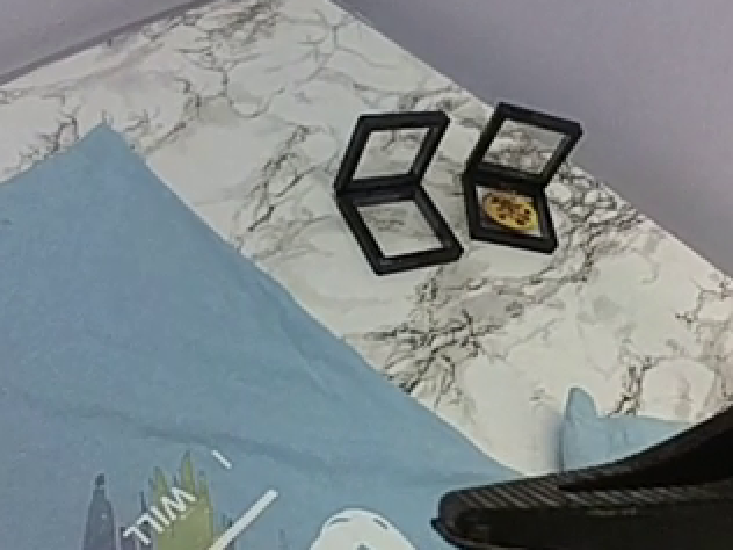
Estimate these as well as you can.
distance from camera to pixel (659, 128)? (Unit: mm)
~674 millimetres
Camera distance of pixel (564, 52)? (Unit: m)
~0.696 metres
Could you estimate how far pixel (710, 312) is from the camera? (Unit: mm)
~596 millimetres
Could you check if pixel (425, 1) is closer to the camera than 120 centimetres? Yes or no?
yes
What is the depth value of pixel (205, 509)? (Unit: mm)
~380 millimetres
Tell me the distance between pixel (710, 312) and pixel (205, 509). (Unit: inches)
~17.0 inches
